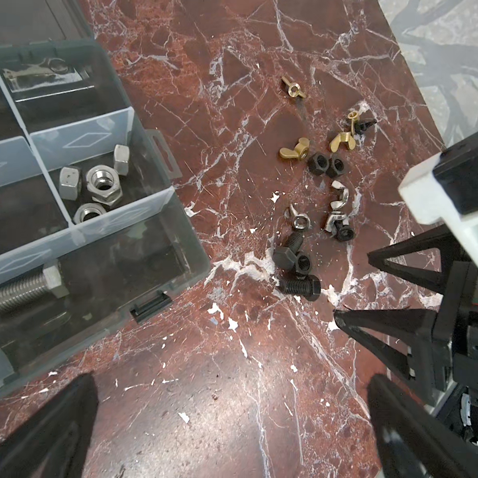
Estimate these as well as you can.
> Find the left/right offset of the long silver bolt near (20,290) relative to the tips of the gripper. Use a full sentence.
The left/right gap between the gripper fingers and the long silver bolt near (20,290) measures 14.7 centimeters to the left.
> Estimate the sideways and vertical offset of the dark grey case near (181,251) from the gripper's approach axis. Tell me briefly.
Go 4.9 centimeters to the left and 3.8 centimeters down.
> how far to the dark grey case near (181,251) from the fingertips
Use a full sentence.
From the end effector fingertips to the dark grey case near (181,251) it is 17.3 centimeters.
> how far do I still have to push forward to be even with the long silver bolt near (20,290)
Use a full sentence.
Looking down the gripper's axis, the fingertips are behind the long silver bolt near (20,290) by 9.1 centimeters.
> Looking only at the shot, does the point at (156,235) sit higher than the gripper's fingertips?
Yes.
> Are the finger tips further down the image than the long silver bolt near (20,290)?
Yes.
